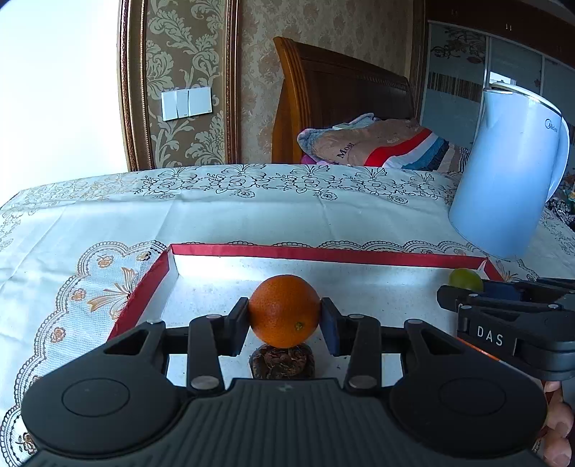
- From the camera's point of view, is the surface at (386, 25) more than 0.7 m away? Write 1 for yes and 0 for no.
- 1
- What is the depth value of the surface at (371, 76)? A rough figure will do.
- That's 145 cm.
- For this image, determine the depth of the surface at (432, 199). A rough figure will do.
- That's 41 cm.
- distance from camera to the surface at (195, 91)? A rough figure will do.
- About 71 cm from the camera.
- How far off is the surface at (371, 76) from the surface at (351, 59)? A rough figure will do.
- The distance is about 26 cm.
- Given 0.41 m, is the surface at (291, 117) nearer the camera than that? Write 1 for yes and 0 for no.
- 0
